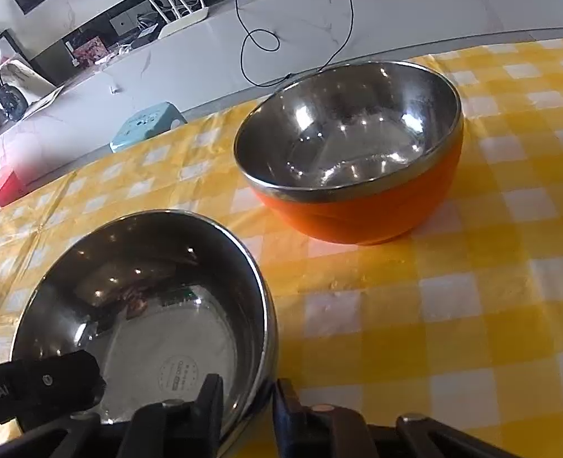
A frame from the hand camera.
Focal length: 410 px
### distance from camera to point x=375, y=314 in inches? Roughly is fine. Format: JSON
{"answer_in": 9}

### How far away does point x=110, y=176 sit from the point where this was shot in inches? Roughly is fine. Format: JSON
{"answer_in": 18}

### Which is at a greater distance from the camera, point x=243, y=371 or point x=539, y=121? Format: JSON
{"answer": "point x=539, y=121"}

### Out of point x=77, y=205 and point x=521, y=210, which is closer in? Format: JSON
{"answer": "point x=521, y=210"}

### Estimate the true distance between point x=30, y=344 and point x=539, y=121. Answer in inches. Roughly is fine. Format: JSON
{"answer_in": 14}

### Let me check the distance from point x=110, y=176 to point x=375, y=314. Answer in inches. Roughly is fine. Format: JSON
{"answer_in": 14}

